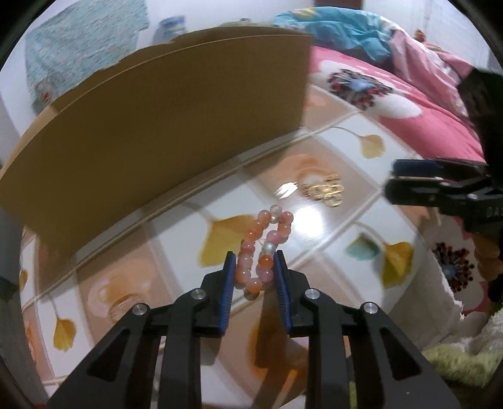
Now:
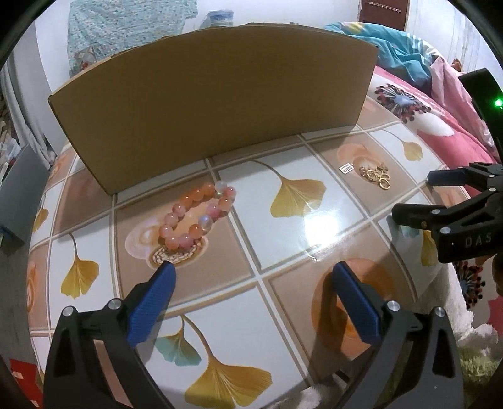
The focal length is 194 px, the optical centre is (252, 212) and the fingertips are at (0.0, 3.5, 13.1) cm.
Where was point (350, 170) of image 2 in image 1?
[289, 192]
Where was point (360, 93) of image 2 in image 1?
[299, 93]
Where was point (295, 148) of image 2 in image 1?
[226, 177]
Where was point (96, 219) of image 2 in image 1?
[65, 279]
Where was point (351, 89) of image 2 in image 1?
[287, 91]
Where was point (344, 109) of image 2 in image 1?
[283, 115]
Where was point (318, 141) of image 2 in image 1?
[255, 161]
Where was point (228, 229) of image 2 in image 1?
[161, 285]
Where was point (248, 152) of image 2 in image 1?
[179, 192]
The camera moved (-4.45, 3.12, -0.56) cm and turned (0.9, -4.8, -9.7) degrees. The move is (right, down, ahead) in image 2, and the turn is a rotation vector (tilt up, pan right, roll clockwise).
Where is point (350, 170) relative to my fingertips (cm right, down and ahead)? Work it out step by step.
Same point in image 1: (289, 192)
Lens distortion: too large to triangulate
Depth by eye ≈ 16.1 cm
Right of the camera ≈ 9.2 cm
Down from the camera ≈ -3.9 cm
Offset = (right, down, depth) − fingertips = (9.2, -3.9, 16.1) − (0.0, 3.5, 13.1) = (9.2, -7.4, 3.0) cm
Between the fingers? no
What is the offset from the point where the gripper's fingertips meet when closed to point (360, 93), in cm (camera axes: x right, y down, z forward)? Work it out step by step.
Same point in image 1: (299, 93)
Lens distortion: too large to triangulate
Depth by eye ≈ 16.3 cm
Right of the camera ≈ 12.2 cm
Down from the camera ≈ -13.4 cm
Offset = (right, down, depth) − fingertips = (12.2, -13.4, 16.3) − (0.0, 3.5, 13.1) = (12.2, -16.9, 3.2) cm
Between the fingers? no
